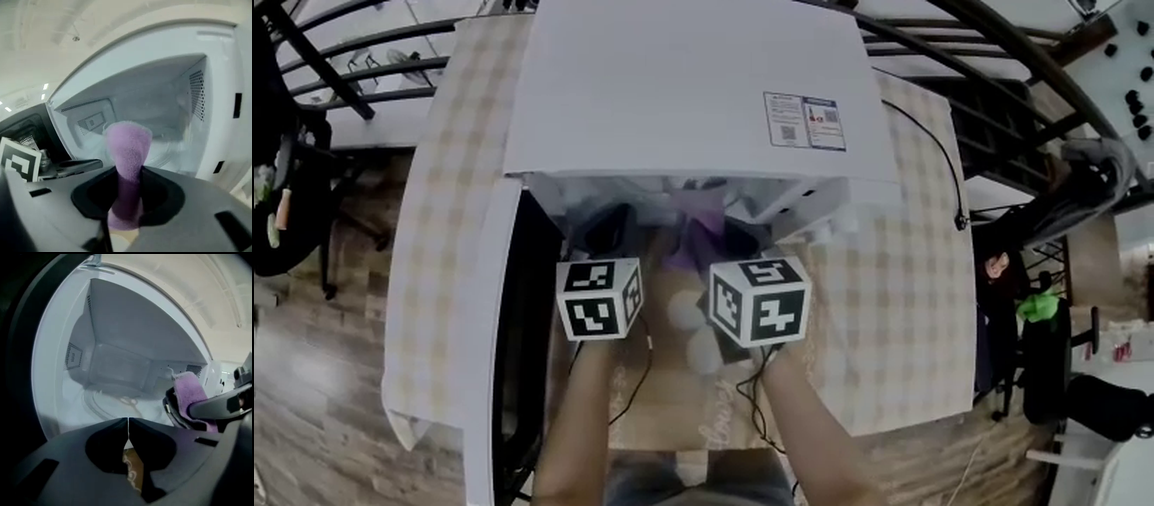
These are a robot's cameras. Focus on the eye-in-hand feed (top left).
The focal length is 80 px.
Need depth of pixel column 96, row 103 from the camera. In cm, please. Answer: 29.9 cm
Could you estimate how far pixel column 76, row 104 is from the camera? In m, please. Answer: 0.220 m
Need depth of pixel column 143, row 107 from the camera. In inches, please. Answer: 13.6 in
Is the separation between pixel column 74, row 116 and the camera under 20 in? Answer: yes
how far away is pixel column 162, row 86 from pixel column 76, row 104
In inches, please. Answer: 12.1 in
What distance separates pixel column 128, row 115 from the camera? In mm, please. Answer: 388 mm
